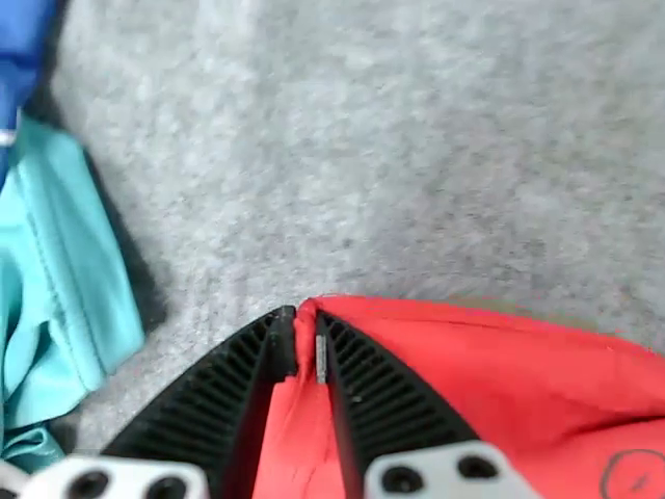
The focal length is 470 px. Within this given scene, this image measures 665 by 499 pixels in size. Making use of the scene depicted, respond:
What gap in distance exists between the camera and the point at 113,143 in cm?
17.0

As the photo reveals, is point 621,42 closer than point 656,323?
Yes

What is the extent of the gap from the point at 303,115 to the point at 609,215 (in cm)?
11.9

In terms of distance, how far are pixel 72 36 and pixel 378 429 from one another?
0.518 feet

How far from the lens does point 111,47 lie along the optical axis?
0.525 ft

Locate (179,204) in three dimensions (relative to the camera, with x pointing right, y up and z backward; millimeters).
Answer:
(-53, 16, -177)

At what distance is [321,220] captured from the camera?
179mm

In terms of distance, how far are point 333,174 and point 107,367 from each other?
0.11 metres

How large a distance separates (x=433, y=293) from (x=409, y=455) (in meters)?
0.12

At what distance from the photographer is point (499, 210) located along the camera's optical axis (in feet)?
0.58

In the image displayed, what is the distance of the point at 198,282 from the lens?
187mm

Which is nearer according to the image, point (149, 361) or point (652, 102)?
point (652, 102)

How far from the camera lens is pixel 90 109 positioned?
0.547 ft

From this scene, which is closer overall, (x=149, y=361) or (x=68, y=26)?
(x=68, y=26)

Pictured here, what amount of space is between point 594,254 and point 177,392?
0.16 m

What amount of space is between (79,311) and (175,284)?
39 millimetres

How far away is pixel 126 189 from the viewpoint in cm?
17.5

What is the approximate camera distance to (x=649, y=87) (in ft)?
0.53

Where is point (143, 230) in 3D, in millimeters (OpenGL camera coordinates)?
(-67, 6, -180)

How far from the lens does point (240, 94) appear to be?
0.16 metres

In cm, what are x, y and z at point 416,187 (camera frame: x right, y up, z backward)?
(3.5, 2.2, -17.4)
